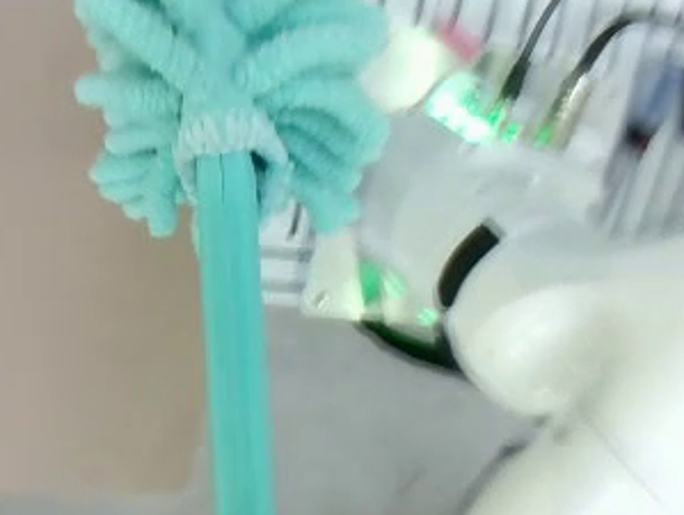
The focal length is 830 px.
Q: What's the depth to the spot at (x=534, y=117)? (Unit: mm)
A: Roughly 606 millimeters.
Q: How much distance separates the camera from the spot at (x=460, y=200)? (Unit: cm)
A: 51.8 centimeters from the camera.
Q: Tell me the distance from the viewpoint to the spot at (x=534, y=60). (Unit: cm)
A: 61.7 centimeters from the camera.
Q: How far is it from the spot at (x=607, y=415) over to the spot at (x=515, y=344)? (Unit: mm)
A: approx 92 millimeters
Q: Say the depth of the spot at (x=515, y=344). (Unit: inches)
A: Looks like 17.2 inches.
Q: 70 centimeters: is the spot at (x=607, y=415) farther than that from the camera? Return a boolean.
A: false
